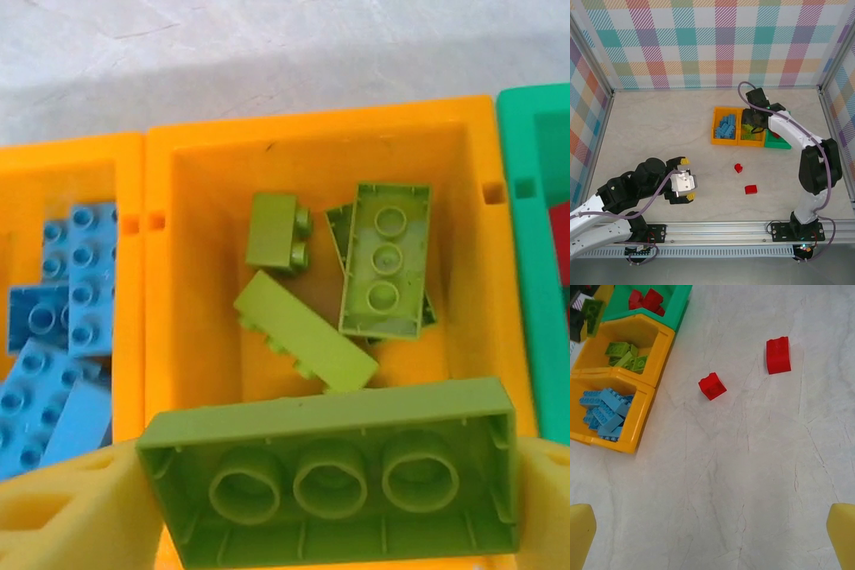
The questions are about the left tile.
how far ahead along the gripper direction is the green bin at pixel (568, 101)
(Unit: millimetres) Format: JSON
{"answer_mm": 94}
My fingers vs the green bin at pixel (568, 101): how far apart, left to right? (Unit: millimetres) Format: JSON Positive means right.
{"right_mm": 77}
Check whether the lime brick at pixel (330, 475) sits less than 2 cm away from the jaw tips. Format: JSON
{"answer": true}
